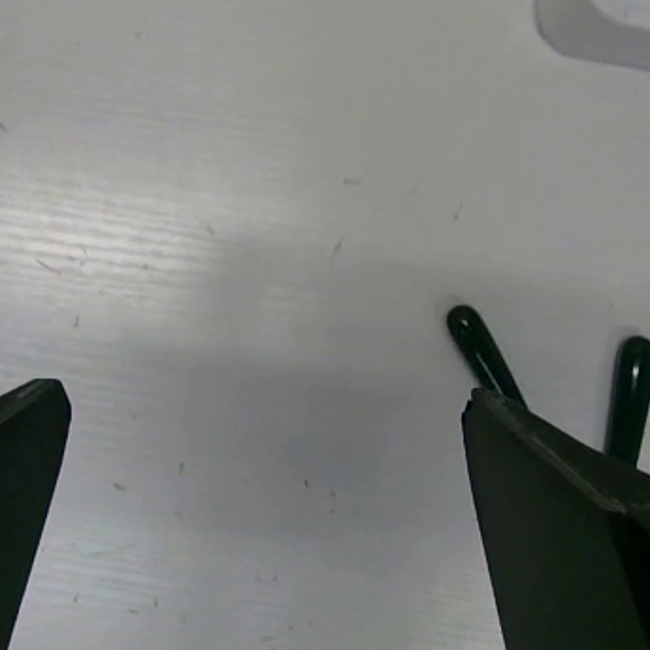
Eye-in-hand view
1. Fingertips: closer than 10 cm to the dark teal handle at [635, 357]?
No.
